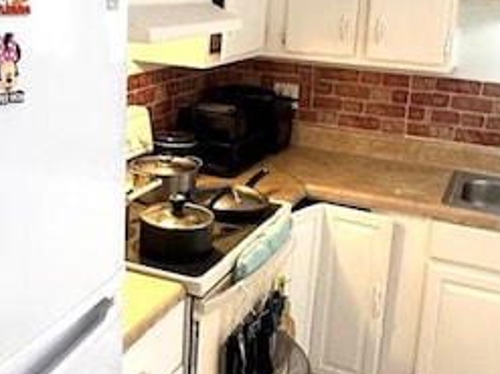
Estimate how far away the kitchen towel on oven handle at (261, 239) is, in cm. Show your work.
Opposite edges: (234, 269), (292, 219)
Real span ≈ 22.3 cm
Span in pixels = sqrt((292 - 234)^2 + (269 - 219)^2) = 77 px
Focal length ≈ 680 px
Distance from the camera = focal length * real span / span in pixels = 680 * 22.3 / 77 = 196.9 cm
